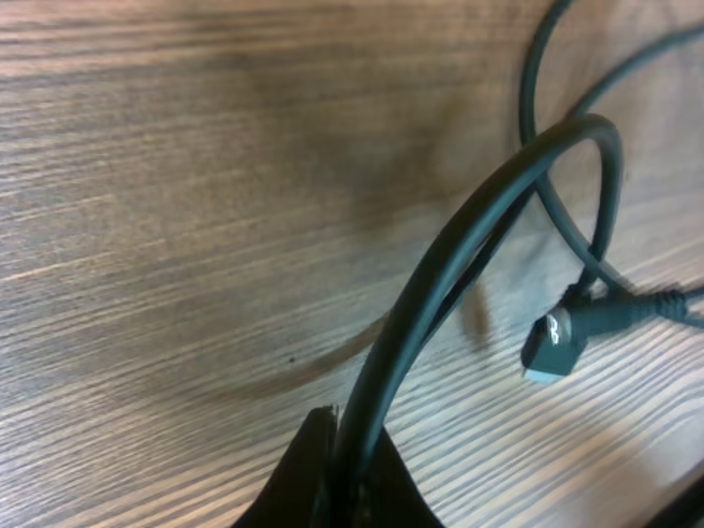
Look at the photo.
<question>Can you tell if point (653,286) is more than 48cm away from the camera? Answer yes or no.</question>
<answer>no</answer>
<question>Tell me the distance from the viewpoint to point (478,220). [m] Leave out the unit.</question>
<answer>0.092</answer>
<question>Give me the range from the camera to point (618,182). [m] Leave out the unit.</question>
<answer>0.211</answer>
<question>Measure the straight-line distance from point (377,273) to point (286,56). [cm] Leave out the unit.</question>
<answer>7.8</answer>
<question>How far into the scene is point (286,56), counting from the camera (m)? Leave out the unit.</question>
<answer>0.136</answer>
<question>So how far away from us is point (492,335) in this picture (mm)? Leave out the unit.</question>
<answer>214</answer>
